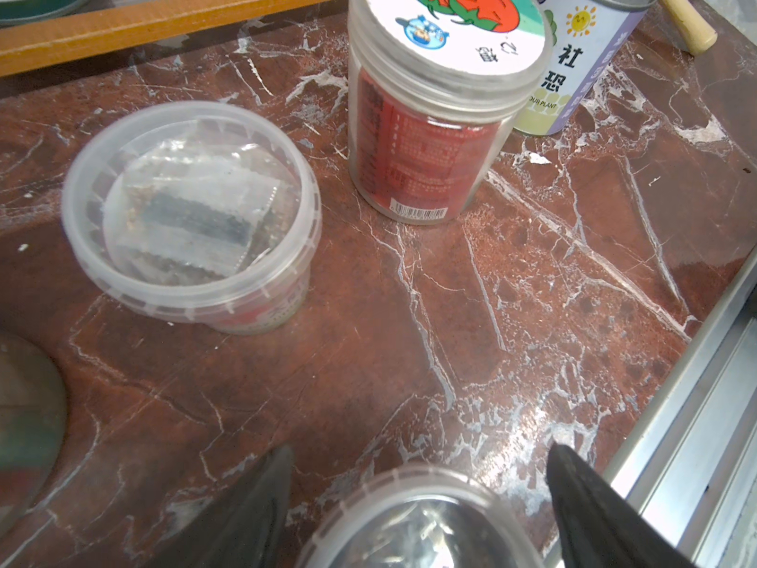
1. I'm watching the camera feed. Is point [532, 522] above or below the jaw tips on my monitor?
below
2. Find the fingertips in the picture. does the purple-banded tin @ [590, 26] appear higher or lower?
higher
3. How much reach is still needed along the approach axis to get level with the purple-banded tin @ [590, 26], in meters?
0.150 meters
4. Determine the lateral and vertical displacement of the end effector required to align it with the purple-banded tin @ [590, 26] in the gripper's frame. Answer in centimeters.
9.4 centimeters right, 12.6 centimeters up
